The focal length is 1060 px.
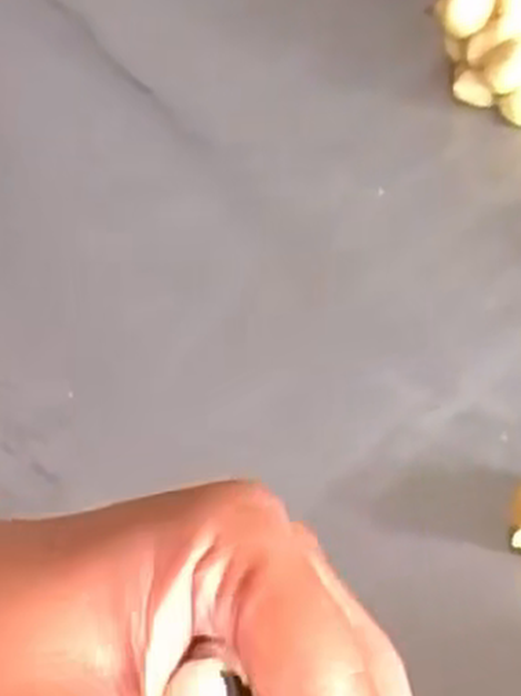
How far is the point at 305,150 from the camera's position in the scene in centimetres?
43.5

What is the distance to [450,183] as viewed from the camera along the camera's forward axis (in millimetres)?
418

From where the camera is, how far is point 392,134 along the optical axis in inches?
17.40

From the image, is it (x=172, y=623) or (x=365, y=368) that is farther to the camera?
(x=365, y=368)

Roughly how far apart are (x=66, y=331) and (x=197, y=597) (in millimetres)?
185

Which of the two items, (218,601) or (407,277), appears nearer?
(218,601)

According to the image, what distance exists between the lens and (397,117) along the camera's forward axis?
451 millimetres

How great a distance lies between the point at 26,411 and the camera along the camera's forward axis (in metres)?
0.352

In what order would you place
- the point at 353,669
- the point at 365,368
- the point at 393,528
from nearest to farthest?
the point at 353,669 < the point at 393,528 < the point at 365,368

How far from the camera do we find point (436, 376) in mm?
348

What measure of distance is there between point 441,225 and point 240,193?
82 mm

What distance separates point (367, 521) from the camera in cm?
31.1

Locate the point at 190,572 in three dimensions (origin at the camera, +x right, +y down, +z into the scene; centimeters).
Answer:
(-1.3, 4.4, 20.9)

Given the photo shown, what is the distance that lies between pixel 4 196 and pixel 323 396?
0.177 m

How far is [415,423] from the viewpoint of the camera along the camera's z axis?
33.4 centimetres

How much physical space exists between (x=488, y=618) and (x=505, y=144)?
21.9cm

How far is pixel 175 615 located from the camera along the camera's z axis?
20.8 cm

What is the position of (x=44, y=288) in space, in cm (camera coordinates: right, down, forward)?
(-7.8, -2.2, 39.5)

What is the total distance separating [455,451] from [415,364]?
0.129 feet

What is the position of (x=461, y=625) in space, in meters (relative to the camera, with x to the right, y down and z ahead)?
(0.055, 0.075, 0.284)

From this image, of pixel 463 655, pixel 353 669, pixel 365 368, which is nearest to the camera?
pixel 353 669

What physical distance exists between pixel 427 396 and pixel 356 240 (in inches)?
3.16

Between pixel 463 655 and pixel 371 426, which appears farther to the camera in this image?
pixel 371 426
